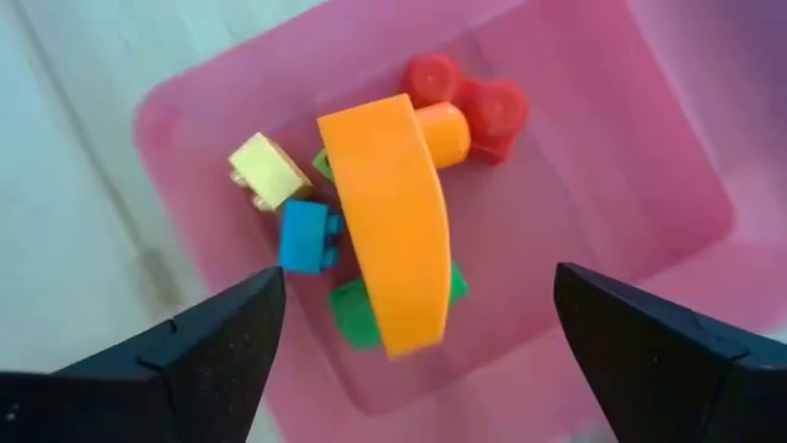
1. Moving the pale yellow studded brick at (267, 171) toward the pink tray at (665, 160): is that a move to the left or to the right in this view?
Right.
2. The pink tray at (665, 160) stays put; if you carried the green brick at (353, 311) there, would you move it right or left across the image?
Right.
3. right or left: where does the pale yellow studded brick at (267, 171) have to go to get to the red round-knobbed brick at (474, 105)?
Right.
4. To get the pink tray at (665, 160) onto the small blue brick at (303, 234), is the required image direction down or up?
Down.
